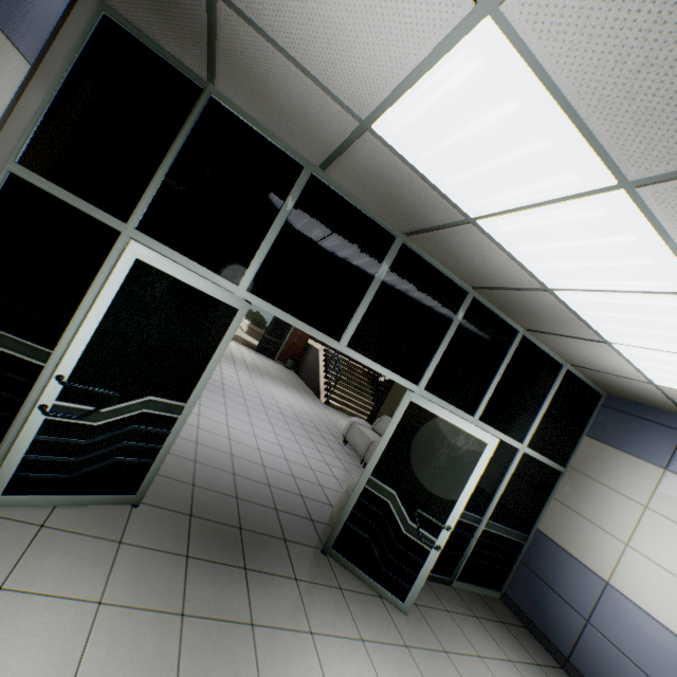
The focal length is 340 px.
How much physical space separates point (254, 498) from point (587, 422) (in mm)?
4707

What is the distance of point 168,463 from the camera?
146 inches

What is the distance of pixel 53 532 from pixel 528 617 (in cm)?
543

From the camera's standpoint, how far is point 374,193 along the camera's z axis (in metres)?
2.83

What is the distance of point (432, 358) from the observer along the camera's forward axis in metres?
3.74

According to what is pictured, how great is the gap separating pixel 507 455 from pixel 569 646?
2205 mm

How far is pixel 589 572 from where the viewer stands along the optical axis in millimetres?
4133

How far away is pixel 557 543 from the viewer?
4.54 m

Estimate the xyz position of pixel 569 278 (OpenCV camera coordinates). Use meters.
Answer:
(1.73, -0.45, 2.53)

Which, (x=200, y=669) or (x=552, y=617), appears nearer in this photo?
(x=200, y=669)

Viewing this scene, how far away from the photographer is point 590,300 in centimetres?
268

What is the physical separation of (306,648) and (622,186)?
343 cm

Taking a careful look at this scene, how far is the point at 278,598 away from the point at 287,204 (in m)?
3.25

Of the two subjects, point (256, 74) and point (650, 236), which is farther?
point (256, 74)

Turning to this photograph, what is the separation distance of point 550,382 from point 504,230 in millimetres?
2978

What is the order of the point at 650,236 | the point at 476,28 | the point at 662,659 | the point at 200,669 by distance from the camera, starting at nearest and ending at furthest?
the point at 476,28
the point at 650,236
the point at 200,669
the point at 662,659

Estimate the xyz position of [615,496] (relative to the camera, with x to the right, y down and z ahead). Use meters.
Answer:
(3.49, 1.99, 4.27)

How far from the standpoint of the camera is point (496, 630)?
13.0ft

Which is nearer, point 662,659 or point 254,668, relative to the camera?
point 254,668

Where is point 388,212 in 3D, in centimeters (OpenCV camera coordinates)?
(45, -113, 303)

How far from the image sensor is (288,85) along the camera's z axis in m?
2.11

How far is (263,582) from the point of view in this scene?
2.81m

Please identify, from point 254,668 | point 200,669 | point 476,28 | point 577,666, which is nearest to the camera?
point 476,28
